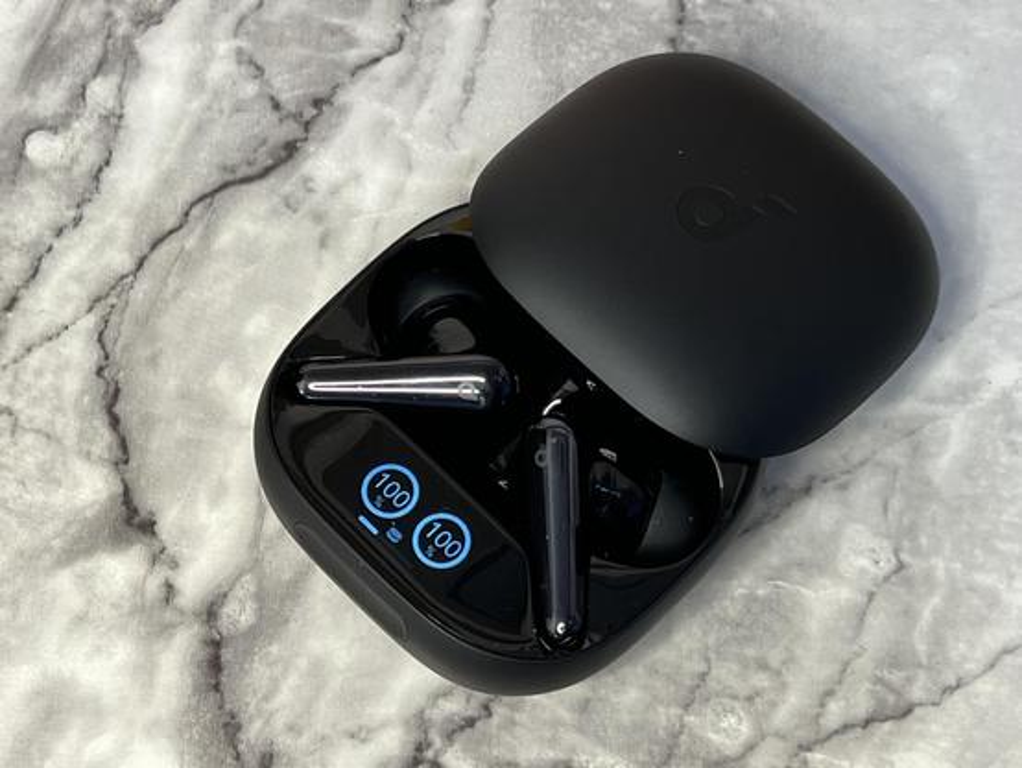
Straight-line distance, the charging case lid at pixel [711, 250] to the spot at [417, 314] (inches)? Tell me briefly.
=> Roughly 1.8 inches in a straight line.
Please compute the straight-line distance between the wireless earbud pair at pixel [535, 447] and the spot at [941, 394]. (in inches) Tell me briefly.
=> That's roughly 2.5 inches.
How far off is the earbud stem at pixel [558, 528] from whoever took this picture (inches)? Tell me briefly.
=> I'd say 10.1 inches.
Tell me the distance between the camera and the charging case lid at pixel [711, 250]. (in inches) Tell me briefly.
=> 10.0 inches.
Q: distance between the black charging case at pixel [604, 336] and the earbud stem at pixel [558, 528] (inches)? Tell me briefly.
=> That's roughly 1.1 inches.
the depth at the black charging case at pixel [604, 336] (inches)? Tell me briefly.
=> Roughly 9.9 inches.
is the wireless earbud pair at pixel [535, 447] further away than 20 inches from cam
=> No
